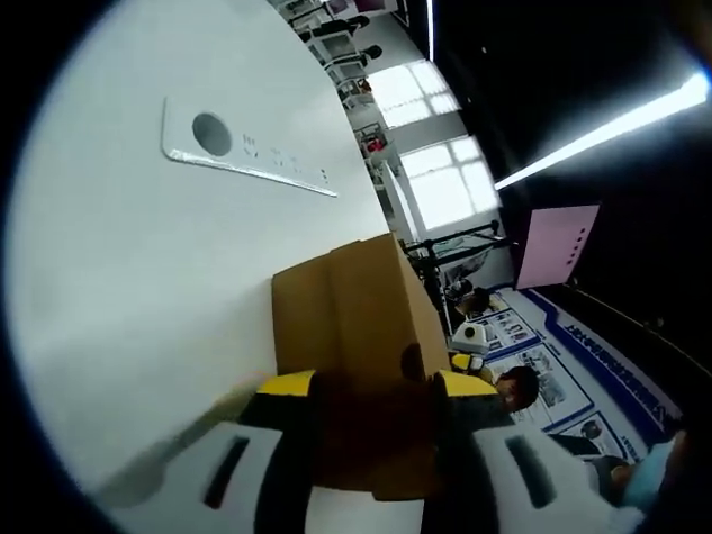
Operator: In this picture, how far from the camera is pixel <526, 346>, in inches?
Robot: It's roughly 83.2 inches from the lens.
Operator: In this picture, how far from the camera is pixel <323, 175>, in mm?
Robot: About 337 millimeters from the camera.
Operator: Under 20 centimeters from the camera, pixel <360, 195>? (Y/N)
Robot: N
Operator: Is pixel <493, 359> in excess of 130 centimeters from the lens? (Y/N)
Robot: Y
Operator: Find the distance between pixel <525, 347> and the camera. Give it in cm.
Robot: Its depth is about 209.3 centimeters.
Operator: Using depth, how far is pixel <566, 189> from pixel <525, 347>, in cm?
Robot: Just about 206.9 centimeters.
